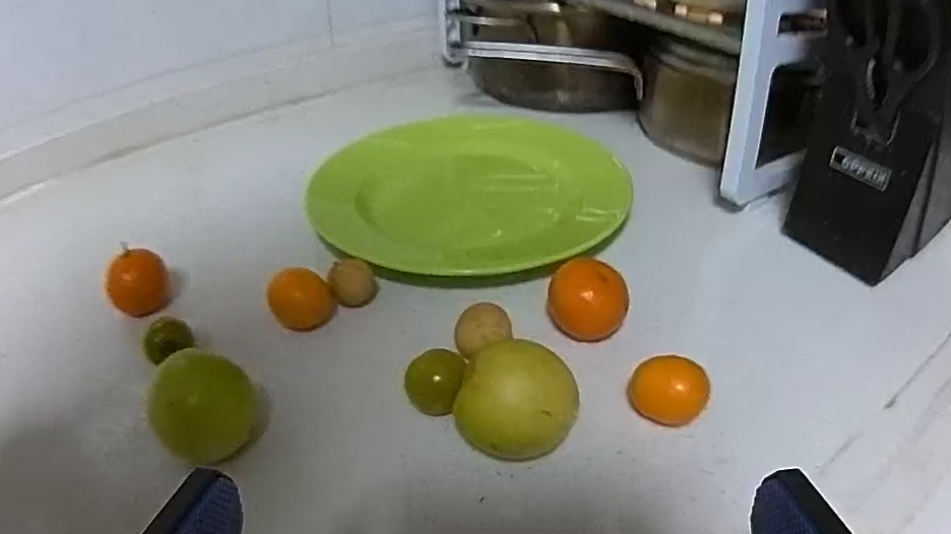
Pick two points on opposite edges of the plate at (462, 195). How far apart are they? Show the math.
Actual size ≈ 21.7 cm
Edges: (306, 196), (631, 196)
Size in pixels = 631 − 306 = 325 px
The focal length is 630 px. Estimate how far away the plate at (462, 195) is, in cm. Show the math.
Depth = focal length × actual size / size in pixels = 630 × 21.7 / 325 = 42.1 cm
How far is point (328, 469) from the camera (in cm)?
25.5
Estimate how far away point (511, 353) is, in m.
0.25
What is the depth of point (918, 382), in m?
0.28
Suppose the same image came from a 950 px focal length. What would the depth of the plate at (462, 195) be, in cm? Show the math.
Depth = focal length × actual size / size in pixels = 950 × 21.7 / 325 = 63.4 cm
